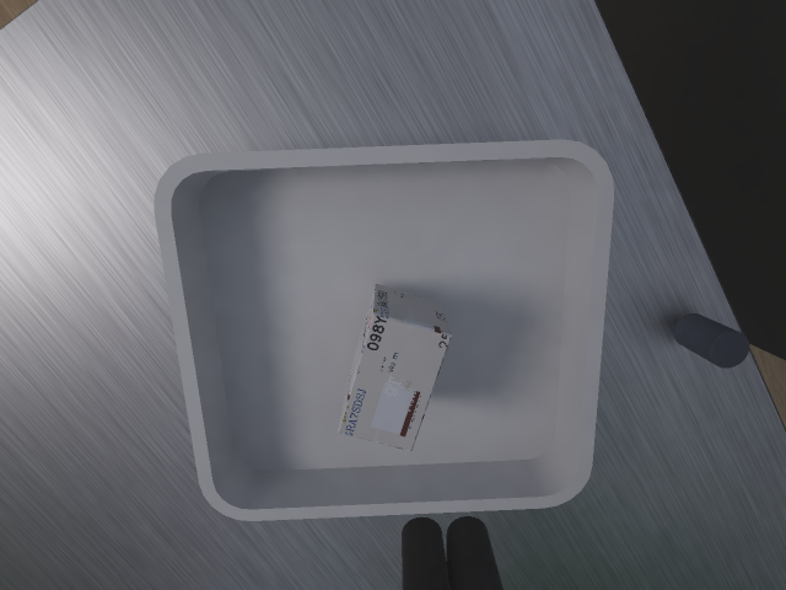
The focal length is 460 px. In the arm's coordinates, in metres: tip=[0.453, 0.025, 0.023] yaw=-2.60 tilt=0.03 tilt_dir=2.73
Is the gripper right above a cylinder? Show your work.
Cylinder: at (711, 341)
Where the gripper would land: (416, 371)
Offset right in the image ≈ 0.157 m
Offset up in the image ≈ -0.001 m
Image right, in the arm's axes = (cos(yaw), sin(yaw)) = (cos(-2.60), sin(-2.60)) = (-0.857, -0.516)
Image up, in the arm's axes = (-sin(yaw), cos(yaw)) = (0.516, -0.857)
Move = offset right * image right + offset up * image up = 0.157 * (-0.857, -0.516) + (-0.001) * (0.516, -0.857) = (-0.135, -0.080) m
New position = tip + move = (0.453, 0.025) + (-0.135, -0.080) = (0.318, -0.055) m
Distance to move = sqrt((-0.135)^2 + (-0.080)^2) = 0.157 m
Lined up (within 0.02 m)? 0.157 >= 0.02, so no
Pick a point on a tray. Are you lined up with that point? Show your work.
Tray: at (308, 294)
Where the gripper would land: (416, 371)
Offset right in the image ≈ -0.057 m
Offset up in the image ≈ 0.022 m
Image right, in the arm's axes = (cos(yaw), sin(yaw)) = (cos(-2.60), sin(-2.60)) = (-0.857, -0.516)
Image up, in the arm's axes = (-sin(yaw), cos(yaw)) = (0.516, -0.857)
Move = offset right * image right + offset up * image up = -0.057 * (-0.857, -0.516) + 0.022 * (0.516, -0.857) = (0.060, 0.011) m
New position = tip + move = (0.453, 0.025) + (0.060, 0.011) = (0.513, 0.036) m
Distance to move = sqrt(0.060^2 + 0.011^2) = 0.061 m
Lined up (within 0.02 m)? 0.061 >= 0.02, so no
